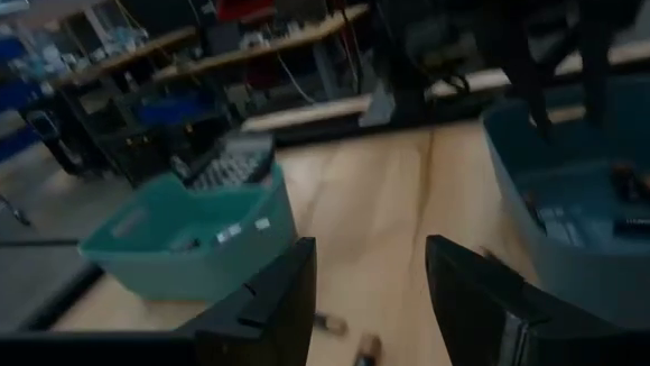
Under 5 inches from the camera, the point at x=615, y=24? No.
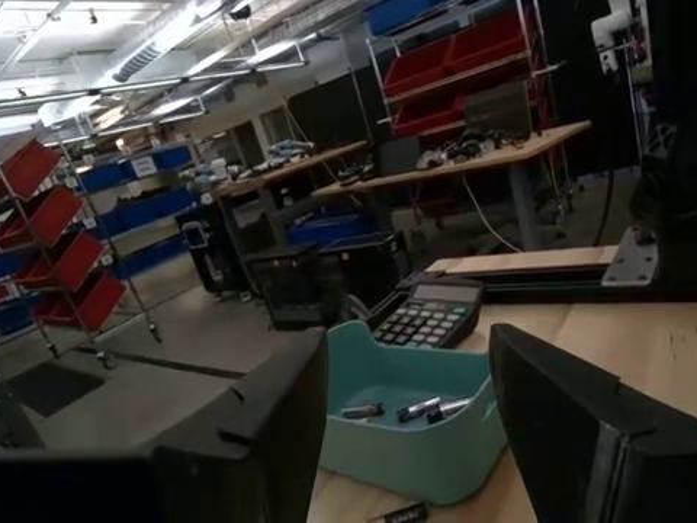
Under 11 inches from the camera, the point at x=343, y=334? No.
